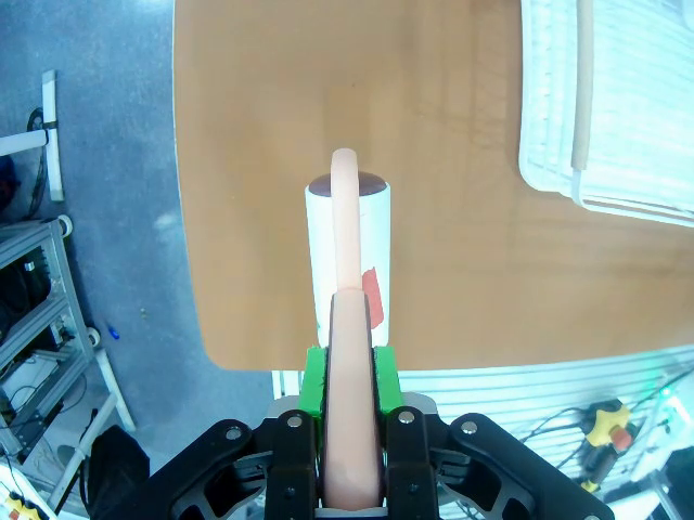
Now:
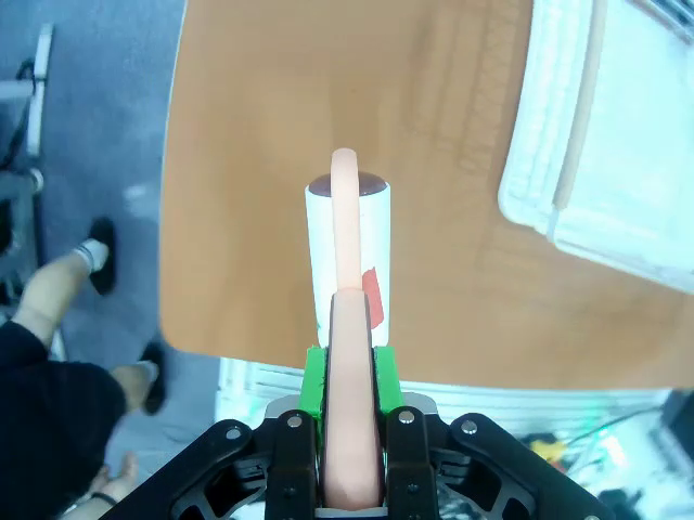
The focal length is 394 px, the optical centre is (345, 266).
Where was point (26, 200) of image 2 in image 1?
[58, 244]
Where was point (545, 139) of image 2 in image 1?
[556, 101]
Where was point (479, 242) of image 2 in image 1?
[507, 216]
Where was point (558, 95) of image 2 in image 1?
[560, 55]
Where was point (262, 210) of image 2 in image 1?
[285, 218]
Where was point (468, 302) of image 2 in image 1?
[506, 280]
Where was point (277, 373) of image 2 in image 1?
hidden
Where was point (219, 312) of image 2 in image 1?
[258, 325]
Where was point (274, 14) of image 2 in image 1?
[262, 24]
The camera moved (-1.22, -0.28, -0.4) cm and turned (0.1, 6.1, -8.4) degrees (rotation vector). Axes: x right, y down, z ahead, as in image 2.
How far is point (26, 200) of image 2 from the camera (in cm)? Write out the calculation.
In image 1: (58, 244)
Lens distortion: too large to triangulate
Depth ~ 104.7 cm
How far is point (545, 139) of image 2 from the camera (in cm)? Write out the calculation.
In image 1: (556, 101)
Lens distortion: too large to triangulate
Depth ~ 39.6 cm
